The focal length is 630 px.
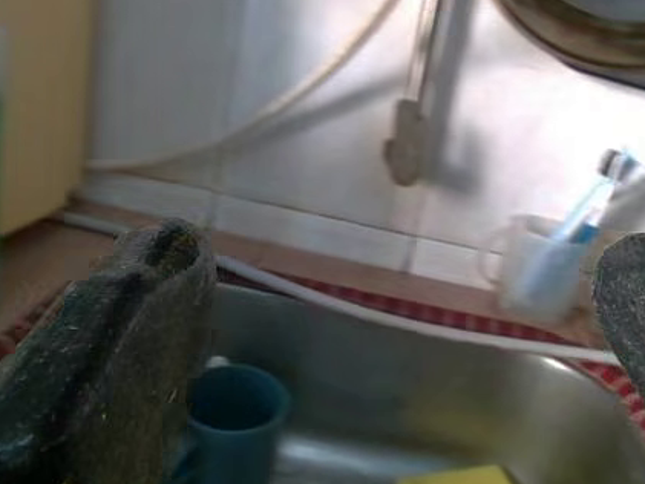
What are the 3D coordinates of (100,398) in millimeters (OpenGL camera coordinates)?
(-22, -16, -65)

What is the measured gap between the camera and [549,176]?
1.779ft

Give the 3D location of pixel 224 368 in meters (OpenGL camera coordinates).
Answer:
(-0.076, -0.098, -0.493)

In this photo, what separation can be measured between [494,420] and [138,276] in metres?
0.492

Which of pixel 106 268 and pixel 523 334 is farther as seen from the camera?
pixel 523 334

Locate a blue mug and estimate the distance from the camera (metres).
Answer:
[232,438], 0.435 metres

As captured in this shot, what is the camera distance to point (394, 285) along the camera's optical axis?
0.551 m

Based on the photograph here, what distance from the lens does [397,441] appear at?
21.15 inches

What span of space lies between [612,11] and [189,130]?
369 mm

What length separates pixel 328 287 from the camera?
52.6 centimetres

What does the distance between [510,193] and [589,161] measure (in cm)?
7.5

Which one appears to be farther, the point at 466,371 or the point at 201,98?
the point at 201,98

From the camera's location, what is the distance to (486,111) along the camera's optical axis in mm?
531

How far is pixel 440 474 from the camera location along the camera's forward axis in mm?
524

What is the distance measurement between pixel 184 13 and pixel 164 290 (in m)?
0.511

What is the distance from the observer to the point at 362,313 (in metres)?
0.503

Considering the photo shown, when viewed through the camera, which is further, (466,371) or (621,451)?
(466,371)

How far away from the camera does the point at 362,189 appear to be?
0.568 meters
